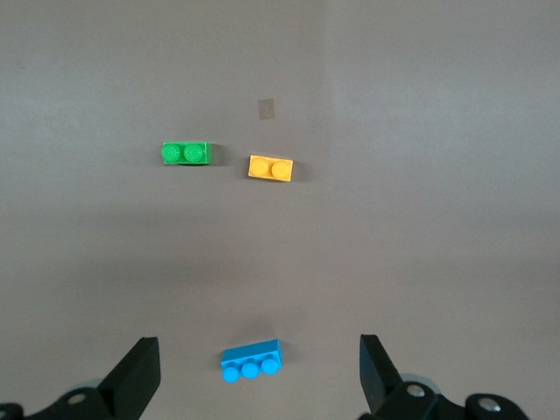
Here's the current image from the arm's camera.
**A gripper sweeps horizontally across the image from the left edge to the right edge. Which does it pass first, the yellow block at (x=267, y=168) or the green brick at (x=176, y=153)?**
the green brick

**Dragging a cursor across the photo from the left edge to the right edge, which would it pass first, the green brick at (x=176, y=153) or the yellow block at (x=267, y=168)?**
the green brick

